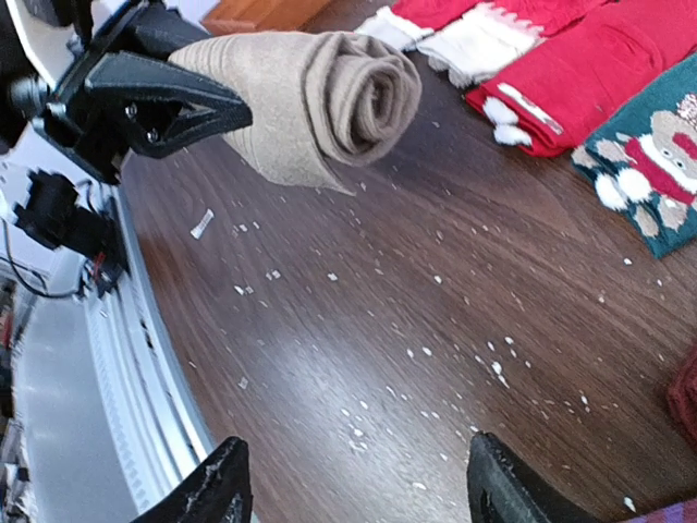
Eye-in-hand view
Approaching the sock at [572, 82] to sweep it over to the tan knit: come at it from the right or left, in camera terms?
Right
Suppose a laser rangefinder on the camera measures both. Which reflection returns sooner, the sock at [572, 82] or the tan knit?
The tan knit
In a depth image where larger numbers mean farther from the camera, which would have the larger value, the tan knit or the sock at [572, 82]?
The sock
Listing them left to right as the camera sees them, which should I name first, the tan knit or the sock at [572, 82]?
The tan knit
